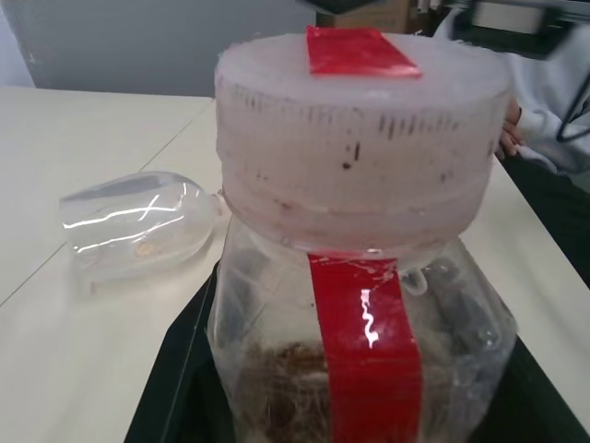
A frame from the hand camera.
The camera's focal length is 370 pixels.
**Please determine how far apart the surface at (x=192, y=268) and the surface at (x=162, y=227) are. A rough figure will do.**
4cm.

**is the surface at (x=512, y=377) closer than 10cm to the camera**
Yep.

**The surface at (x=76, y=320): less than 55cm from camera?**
Yep.

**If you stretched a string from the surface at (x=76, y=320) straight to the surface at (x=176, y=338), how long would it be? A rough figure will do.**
21cm.

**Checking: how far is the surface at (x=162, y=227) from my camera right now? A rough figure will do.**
24cm.

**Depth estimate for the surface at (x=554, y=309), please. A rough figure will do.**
24cm.

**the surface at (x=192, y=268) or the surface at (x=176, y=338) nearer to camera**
The surface at (x=176, y=338).

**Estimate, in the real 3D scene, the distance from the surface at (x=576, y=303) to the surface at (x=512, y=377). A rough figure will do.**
24cm.

